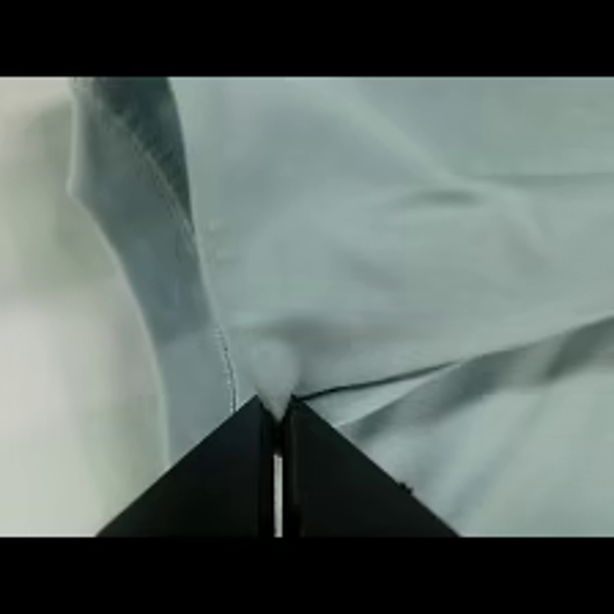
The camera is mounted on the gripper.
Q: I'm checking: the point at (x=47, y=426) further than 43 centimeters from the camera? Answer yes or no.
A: no
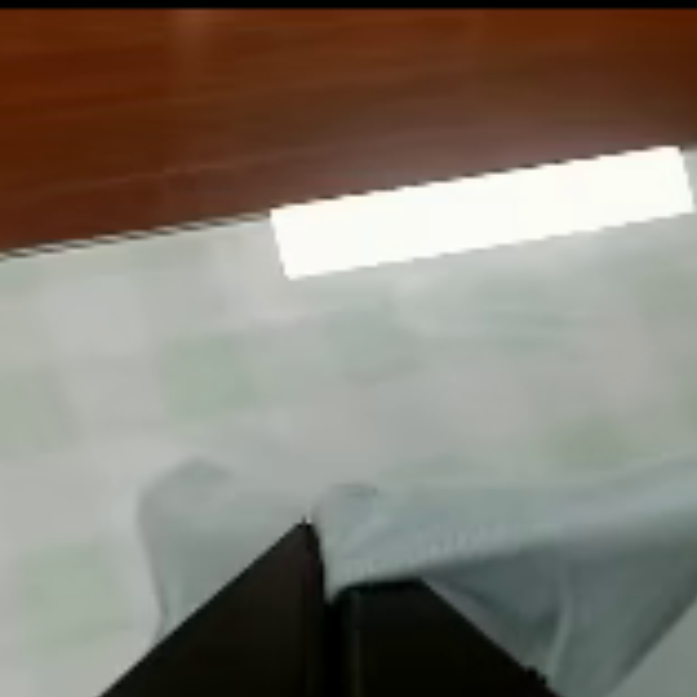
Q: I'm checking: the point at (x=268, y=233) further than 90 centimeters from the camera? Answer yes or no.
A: no
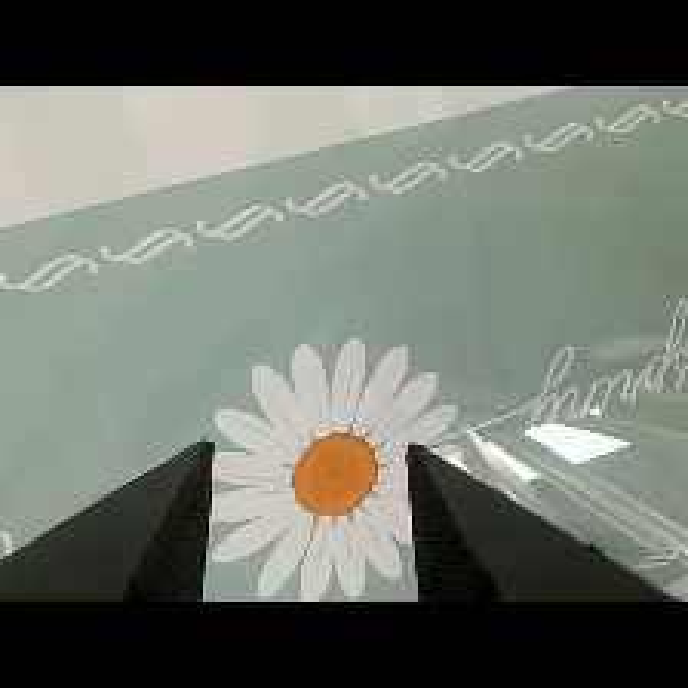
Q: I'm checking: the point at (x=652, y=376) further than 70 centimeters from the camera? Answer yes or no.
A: no
